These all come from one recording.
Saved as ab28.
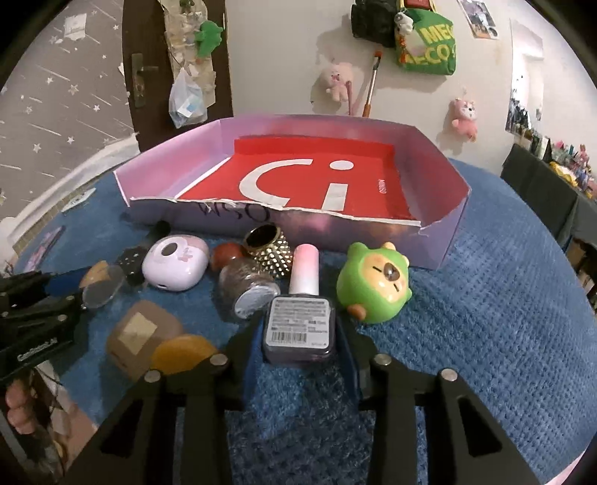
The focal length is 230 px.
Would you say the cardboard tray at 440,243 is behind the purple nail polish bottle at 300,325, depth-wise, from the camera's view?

Yes.

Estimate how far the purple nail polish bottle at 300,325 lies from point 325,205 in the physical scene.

Approximately 5.5 inches.

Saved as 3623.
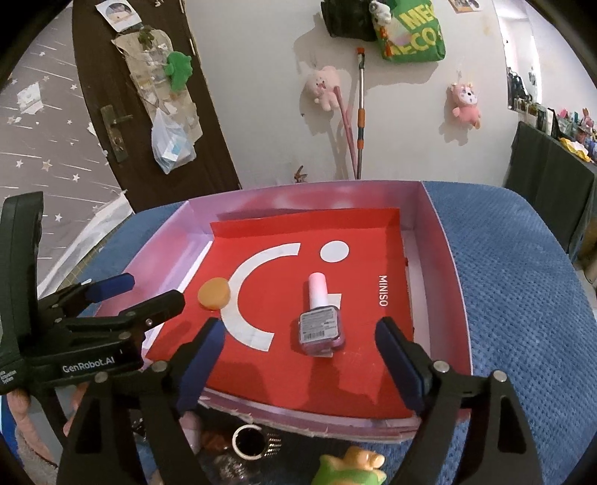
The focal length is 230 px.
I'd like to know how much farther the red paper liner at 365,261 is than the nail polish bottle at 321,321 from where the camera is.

Approximately 2.3 inches.

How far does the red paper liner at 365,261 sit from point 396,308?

Approximately 2.5 inches.

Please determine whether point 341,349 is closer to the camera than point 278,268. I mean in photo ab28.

Yes.

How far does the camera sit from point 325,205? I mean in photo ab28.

Approximately 8.5 inches.

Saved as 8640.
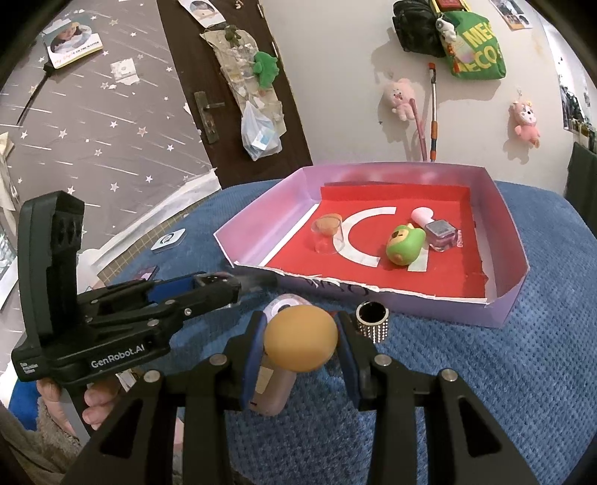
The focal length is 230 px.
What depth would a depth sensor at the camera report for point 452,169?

Approximately 10.1 inches.

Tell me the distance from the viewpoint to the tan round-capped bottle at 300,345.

Approximately 4.0 inches.

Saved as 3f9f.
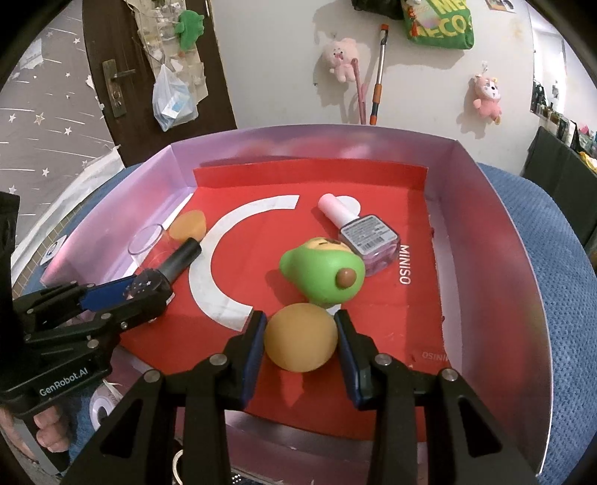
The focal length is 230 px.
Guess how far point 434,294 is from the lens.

Approximately 5.0 inches.

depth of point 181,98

Approximately 25.8 inches.

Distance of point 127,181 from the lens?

Approximately 7.2 inches.

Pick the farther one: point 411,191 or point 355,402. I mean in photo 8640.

Point 411,191.

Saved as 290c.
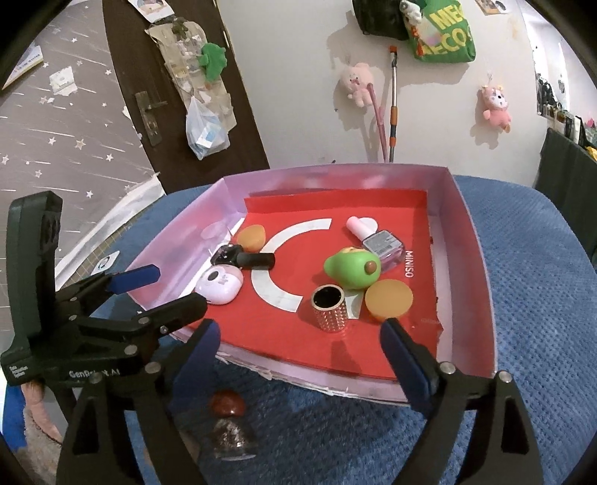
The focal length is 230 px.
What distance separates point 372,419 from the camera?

Approximately 4.6 inches.

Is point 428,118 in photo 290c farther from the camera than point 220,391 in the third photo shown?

Yes.

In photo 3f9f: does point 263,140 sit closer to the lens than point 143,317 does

No.

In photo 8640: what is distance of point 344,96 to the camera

Approximately 43.1 inches.

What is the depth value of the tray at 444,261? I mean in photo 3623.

Approximately 5.6 inches.

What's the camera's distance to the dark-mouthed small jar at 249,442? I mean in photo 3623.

Approximately 4.3 inches.

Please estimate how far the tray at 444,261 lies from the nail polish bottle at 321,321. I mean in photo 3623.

Approximately 4.1 inches.

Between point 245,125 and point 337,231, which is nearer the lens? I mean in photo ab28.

Point 337,231.

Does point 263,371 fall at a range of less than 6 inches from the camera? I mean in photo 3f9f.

Yes.

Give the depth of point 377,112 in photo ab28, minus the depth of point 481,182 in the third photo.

31.6 inches.

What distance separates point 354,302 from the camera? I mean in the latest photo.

Approximately 7.5 inches.

